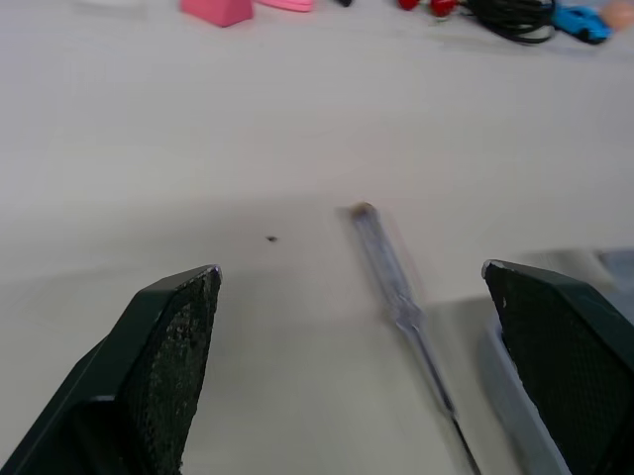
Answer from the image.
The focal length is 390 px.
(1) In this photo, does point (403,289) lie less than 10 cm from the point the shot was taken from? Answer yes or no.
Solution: No
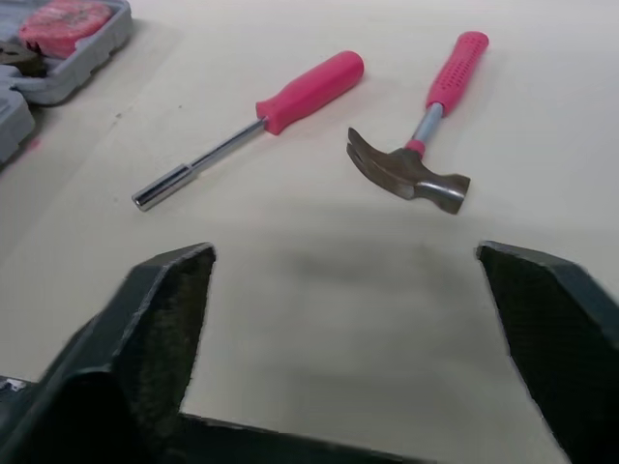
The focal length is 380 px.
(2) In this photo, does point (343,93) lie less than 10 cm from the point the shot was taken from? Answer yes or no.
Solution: No
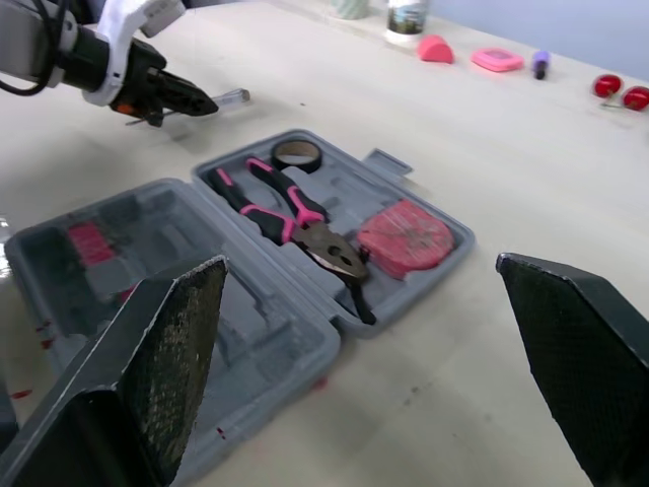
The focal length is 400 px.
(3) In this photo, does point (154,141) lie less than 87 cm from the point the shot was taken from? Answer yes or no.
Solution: Yes
